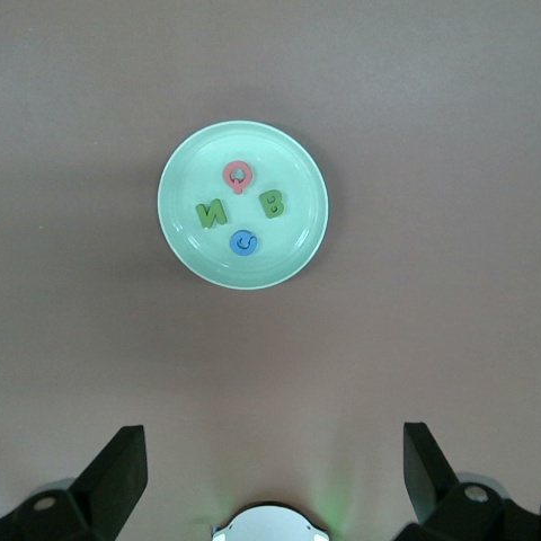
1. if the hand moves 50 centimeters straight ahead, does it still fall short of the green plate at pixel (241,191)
No.
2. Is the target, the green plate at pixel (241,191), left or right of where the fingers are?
Going by the photo, left.
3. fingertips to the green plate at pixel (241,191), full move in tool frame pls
It's 5.9 centimeters to the left, 11.4 centimeters up and 36.9 centimeters forward in the gripper's frame.
